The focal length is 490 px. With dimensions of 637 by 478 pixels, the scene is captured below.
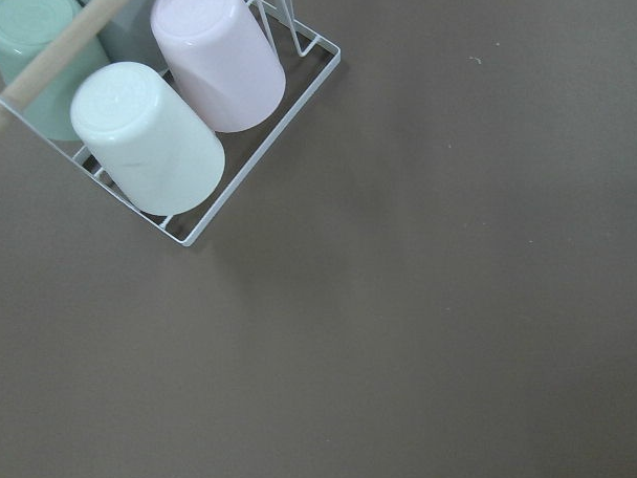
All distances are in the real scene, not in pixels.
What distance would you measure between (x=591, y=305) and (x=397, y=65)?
268mm

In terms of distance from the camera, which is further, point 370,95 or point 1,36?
point 370,95

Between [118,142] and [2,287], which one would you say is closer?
[118,142]

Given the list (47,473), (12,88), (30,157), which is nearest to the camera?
(12,88)

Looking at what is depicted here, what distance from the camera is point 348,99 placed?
0.446m

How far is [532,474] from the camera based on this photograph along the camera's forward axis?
365 millimetres

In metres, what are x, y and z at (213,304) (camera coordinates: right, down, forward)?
(-0.087, 0.054, 0.405)

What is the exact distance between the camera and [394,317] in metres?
0.397

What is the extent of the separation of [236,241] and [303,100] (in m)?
0.142

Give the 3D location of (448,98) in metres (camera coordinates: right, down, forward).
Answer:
(0.119, -0.128, 0.443)

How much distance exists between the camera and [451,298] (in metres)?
0.399

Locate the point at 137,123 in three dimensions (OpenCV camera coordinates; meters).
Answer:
(-0.100, -0.064, 0.273)

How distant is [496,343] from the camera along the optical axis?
38.9 centimetres

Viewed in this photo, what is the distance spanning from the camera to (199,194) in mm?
335

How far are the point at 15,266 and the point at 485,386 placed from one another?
0.404 metres

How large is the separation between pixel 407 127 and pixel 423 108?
24 mm

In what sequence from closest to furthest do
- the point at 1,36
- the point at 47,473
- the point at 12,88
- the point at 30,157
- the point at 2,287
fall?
1. the point at 12,88
2. the point at 1,36
3. the point at 47,473
4. the point at 2,287
5. the point at 30,157

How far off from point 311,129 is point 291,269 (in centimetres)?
13.0

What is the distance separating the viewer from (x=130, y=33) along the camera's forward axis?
1.084 ft

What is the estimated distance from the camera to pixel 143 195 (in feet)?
1.045

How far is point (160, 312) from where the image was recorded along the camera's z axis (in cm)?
40.5

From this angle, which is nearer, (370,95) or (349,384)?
(349,384)

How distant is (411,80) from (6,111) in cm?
32.2
